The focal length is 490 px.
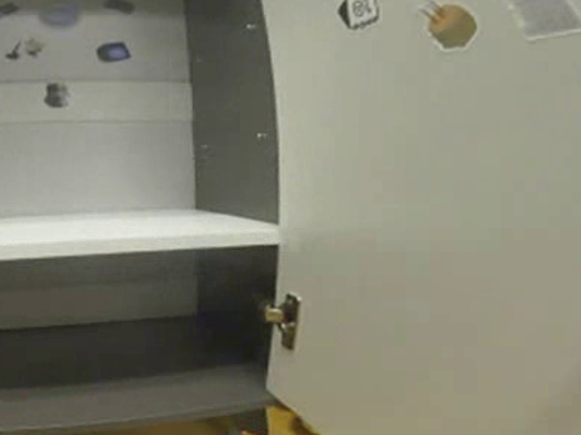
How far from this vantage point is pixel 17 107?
0.594m

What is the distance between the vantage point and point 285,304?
0.484 meters

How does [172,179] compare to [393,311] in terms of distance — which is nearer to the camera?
[393,311]

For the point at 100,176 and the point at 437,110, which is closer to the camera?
the point at 437,110

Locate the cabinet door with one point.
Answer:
(507, 221)

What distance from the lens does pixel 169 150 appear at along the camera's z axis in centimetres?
72.3

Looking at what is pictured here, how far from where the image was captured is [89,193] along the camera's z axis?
2.183 feet

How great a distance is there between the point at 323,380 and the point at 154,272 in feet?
1.381

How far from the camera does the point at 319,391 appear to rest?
0.443 metres

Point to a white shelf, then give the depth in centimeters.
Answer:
[71, 238], 41.0 centimeters

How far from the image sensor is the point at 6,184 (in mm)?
599

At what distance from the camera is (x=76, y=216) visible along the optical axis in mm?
614

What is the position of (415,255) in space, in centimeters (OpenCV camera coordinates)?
(9.0, 2.7, 33.9)

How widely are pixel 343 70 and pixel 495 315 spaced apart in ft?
0.777

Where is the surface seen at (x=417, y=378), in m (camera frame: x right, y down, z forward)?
(0.101, 0.129, 0.337)

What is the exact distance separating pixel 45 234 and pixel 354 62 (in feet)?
1.132

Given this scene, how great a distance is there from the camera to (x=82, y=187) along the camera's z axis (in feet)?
2.159

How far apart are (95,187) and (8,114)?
18.0cm

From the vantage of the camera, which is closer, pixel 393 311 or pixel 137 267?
pixel 393 311
